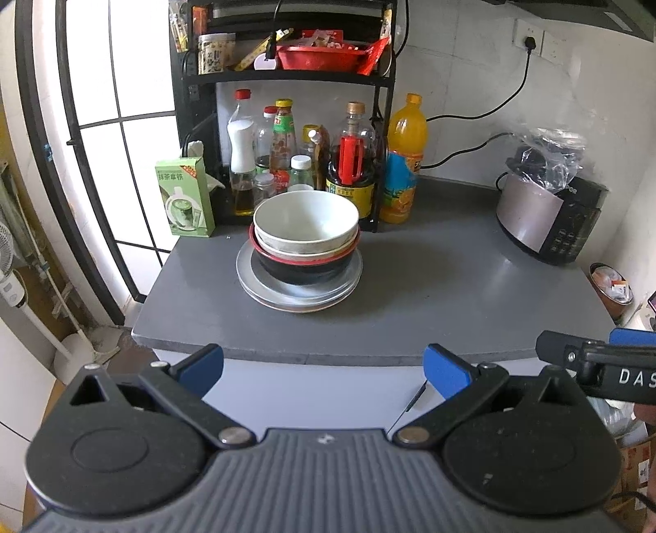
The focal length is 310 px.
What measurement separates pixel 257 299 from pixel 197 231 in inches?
10.16

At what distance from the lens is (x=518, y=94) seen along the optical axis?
0.586 m

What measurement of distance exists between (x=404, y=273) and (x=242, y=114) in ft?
1.622

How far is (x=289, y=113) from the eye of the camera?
1.814ft

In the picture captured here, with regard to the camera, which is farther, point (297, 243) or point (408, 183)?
point (408, 183)

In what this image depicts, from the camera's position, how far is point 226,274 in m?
0.535

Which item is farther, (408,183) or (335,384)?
(408,183)

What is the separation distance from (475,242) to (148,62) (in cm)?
100.0

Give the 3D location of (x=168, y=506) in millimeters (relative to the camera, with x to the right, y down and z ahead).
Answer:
(-27, 40, 36)

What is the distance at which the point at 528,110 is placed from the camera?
612 mm

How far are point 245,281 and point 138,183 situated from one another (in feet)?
2.484

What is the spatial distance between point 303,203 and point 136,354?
122.7 cm

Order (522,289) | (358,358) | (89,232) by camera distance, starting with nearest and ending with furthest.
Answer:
(358,358)
(522,289)
(89,232)

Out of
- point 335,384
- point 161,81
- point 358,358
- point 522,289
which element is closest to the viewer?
point 358,358

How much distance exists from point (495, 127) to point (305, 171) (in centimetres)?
54.2

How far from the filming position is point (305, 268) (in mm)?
421

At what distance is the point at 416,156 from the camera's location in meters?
0.569

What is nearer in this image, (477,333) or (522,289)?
(477,333)

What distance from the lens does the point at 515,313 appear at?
503 millimetres

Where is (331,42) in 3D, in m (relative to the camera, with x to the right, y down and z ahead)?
(0.011, -0.412, 0.428)

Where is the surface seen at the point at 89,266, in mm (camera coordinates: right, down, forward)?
(-1011, -33, 1019)

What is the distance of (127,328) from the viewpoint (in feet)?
4.296

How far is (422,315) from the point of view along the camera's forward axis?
49.1 cm
